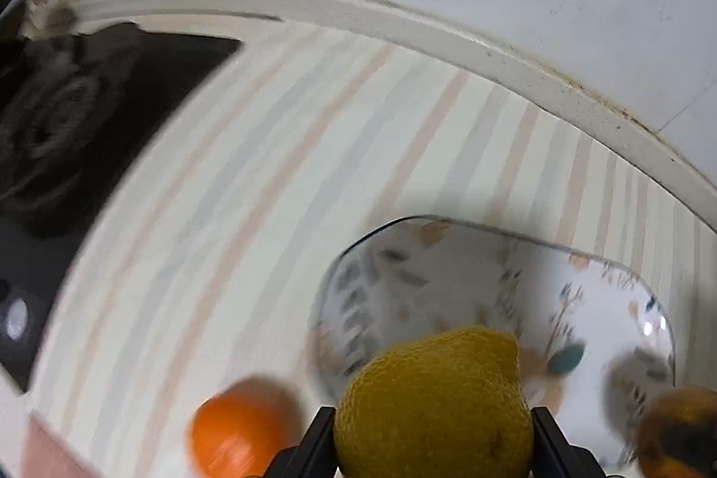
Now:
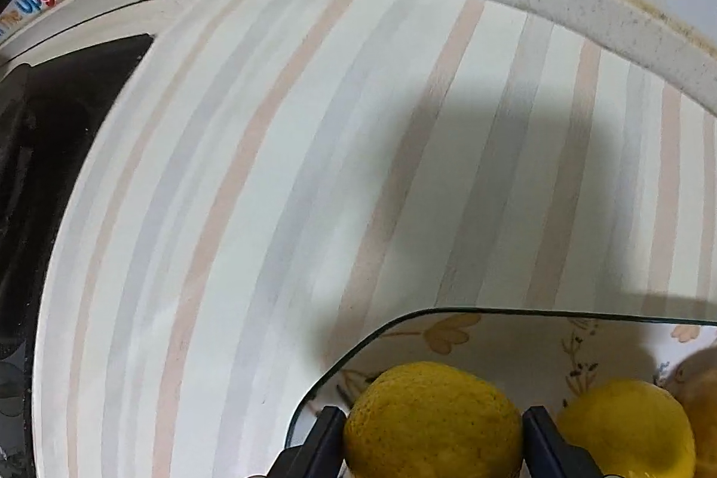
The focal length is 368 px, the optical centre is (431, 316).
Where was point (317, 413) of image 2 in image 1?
[350, 264]
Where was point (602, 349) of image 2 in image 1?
[522, 261]
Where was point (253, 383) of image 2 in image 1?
[297, 262]
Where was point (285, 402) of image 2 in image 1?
[318, 276]
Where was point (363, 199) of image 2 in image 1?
[385, 171]
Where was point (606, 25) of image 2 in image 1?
[543, 93]
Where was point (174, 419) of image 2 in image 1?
[224, 285]
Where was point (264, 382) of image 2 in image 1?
[306, 262]
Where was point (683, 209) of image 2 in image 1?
[584, 206]
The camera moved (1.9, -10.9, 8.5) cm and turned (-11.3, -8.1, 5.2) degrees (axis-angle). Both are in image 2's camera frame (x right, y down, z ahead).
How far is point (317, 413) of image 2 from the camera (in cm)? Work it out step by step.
Match in image 1: (350, 264)
Lens distortion: small
Corrected for the turn = (350, 264) rotated by (11.3, 8.1, -5.2) degrees = (393, 194)
Disparity in y = 194 - 413 = -219 px
Pixels from centre = 194 - 316 = -122 px
Depth = (focal length * move down - pixels from centre * move ahead) / disparity = (368 * (-10.9) - (-122) * 8.5) / (-219) = (-4011.2 - (-1037)) / (-219) = -2974.2 / (-219) = 13.6 cm
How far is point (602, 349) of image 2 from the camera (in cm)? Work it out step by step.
Match in image 1: (522, 261)
Lens distortion: too large to triangulate
Estimated depth: about 14.6 cm
